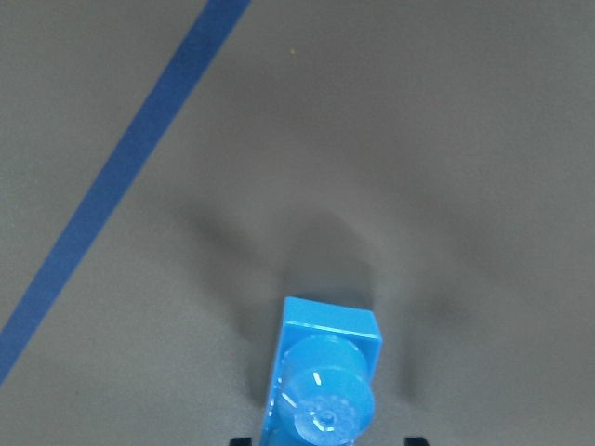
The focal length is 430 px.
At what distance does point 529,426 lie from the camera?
0.561 ft

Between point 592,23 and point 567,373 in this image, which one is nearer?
point 592,23

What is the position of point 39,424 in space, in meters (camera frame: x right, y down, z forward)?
(-0.103, 0.079, 0.172)

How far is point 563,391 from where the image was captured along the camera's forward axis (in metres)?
0.17

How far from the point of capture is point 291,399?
4.91 inches

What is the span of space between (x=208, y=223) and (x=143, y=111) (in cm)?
4.1

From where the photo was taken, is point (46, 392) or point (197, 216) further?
point (46, 392)

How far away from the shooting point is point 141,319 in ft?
0.52

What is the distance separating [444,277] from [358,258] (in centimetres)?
3.2

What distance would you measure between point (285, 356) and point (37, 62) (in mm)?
119

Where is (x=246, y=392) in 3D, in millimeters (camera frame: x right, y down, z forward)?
(-20, 65, 167)

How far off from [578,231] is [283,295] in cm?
10.5

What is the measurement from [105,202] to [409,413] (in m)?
0.14

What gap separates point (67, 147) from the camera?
5.50 inches

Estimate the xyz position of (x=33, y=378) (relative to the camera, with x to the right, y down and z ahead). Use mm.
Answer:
(-102, 59, 165)

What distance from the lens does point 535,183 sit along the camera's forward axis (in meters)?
0.14

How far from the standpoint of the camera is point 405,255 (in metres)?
0.15

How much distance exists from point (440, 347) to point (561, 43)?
0.11m

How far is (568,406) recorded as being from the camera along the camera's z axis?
168 mm

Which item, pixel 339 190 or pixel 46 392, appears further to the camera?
pixel 46 392

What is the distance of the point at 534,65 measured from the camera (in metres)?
0.13
